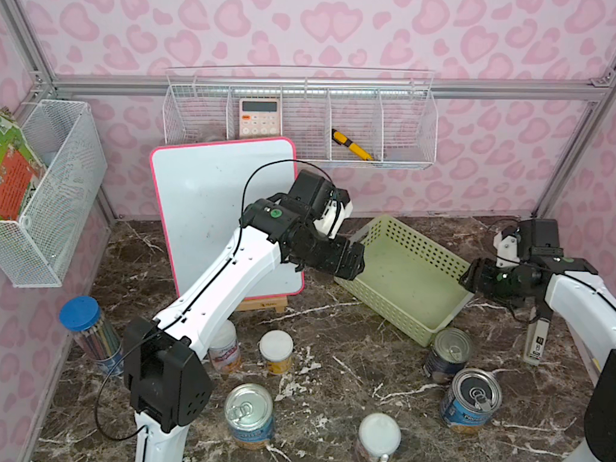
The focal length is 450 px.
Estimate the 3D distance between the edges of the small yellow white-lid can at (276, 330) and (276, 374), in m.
0.091
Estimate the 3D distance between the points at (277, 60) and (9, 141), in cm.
52.9
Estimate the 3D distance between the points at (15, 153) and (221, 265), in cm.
48.9
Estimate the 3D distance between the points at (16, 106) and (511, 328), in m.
1.136
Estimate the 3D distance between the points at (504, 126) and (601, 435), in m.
0.777
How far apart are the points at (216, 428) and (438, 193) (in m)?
0.817
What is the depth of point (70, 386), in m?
0.933
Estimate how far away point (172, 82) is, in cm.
94.1
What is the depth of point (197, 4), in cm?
86.6
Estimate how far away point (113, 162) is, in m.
1.143
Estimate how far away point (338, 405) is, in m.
0.901
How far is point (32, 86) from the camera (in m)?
0.923
